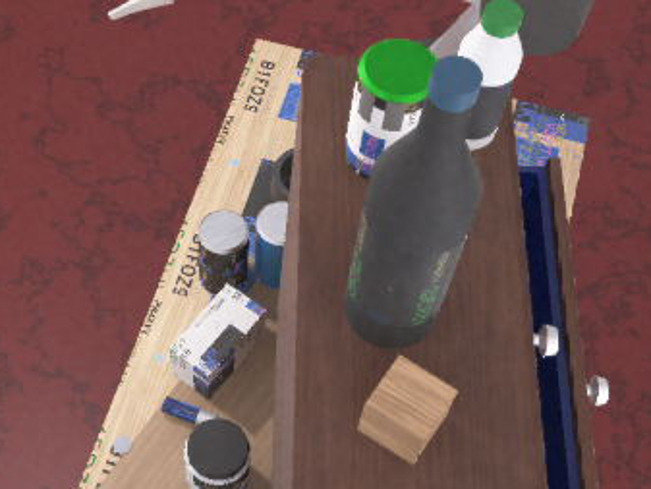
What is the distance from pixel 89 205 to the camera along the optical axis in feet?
7.797

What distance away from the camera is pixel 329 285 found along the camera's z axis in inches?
37.73

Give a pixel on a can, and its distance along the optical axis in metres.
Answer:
(223,250), 1.415 metres

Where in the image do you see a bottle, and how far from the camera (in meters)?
(497, 66), 0.947 meters

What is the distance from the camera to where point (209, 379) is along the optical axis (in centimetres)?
138.5

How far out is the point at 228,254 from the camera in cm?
141.8

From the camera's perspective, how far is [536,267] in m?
1.181

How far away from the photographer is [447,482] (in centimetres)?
88.0

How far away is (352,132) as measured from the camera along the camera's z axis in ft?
3.217

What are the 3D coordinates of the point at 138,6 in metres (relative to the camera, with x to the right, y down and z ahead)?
(-0.269, -0.344, 1.610)

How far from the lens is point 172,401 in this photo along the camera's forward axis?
141.2 cm

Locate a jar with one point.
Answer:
(217, 462)

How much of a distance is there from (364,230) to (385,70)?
0.162 meters

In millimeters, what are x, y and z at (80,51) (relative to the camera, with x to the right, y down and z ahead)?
(-571, -454, 2590)
